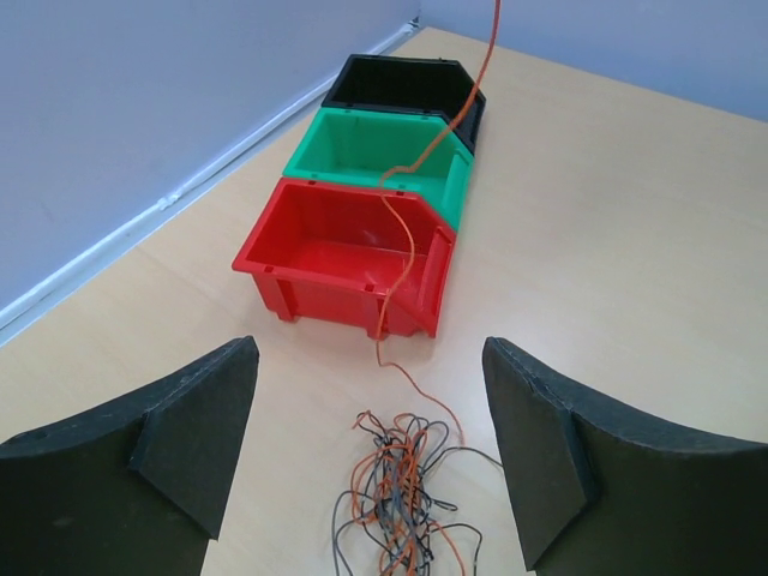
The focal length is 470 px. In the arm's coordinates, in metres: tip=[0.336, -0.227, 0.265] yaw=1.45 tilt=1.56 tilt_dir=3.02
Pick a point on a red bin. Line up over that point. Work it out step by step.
Red bin: at (324, 252)
Where the gripper would land: (406, 521)
Error right in the picture ≈ -0.079 m
Error up in the picture ≈ 0.270 m
Picture right, in the arm's axes = (cos(yaw), sin(yaw)) = (cos(1.45), sin(1.45)) = (0.121, 0.993)
Picture up, in the arm's axes = (-sin(yaw), cos(yaw)) = (-0.993, 0.121)
Move = error right · picture right + error up · picture up = -0.079 · (0.121, 0.993) + 0.270 · (-0.993, 0.121) = (-0.278, -0.046) m
Goal = tip + move = (0.336, -0.227) + (-0.278, -0.046) = (0.058, -0.273) m
Distance to move = √((-0.278)² + (-0.046)²) = 0.282 m
Lined up before the move (within 0.02 m)? 0.282 ≥ 0.02, so no
